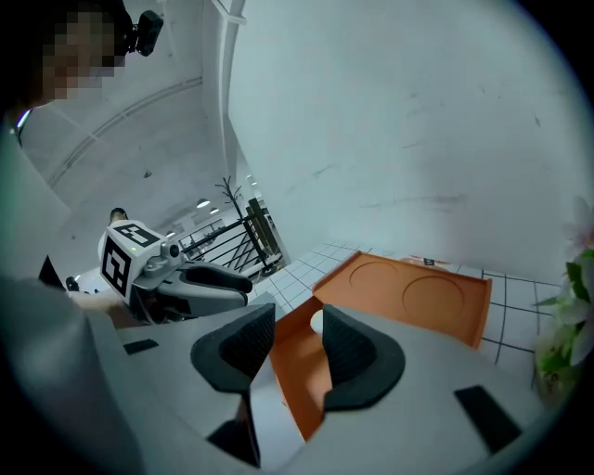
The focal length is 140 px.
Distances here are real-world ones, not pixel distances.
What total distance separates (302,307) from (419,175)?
1.227 ft

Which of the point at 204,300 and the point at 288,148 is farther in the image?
the point at 288,148

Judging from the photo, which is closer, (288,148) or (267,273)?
(288,148)

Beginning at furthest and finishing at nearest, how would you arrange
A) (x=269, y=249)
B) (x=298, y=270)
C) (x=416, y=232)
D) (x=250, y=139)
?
(x=269, y=249) > (x=250, y=139) > (x=298, y=270) > (x=416, y=232)

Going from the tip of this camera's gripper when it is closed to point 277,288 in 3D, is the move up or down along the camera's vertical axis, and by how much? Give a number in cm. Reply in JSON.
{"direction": "down", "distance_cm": 11.5}

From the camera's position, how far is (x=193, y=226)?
16.044 feet

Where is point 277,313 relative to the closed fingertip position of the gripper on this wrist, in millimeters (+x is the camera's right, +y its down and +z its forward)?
(-48, 140, 217)

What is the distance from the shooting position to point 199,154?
3.205m

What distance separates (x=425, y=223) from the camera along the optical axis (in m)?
0.252

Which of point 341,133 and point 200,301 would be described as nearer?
point 200,301

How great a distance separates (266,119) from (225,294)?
2.720 feet

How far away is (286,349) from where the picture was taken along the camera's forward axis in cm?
25.5

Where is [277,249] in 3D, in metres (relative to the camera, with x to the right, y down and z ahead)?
(-0.433, 0.256, 2.739)

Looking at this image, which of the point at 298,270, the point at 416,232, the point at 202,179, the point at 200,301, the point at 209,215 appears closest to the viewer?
the point at 200,301

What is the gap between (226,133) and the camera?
1.441 metres

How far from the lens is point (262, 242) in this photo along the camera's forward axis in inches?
109.09

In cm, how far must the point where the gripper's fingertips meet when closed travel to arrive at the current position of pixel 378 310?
13.3

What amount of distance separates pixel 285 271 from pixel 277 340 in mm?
270

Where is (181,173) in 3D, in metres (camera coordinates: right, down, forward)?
(-3.733, -2.010, 3.454)

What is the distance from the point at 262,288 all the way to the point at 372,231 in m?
0.418

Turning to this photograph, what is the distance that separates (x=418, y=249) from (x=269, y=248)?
2.616 m

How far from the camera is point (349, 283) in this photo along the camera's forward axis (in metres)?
0.231

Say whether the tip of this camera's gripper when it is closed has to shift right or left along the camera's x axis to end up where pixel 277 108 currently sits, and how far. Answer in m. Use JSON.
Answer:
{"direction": "left", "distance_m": 0.085}

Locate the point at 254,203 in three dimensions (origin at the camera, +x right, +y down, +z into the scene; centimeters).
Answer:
(-79.7, -58.8, 242.9)

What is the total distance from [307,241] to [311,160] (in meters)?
0.518

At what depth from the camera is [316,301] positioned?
0.287 metres

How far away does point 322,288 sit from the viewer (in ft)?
0.806
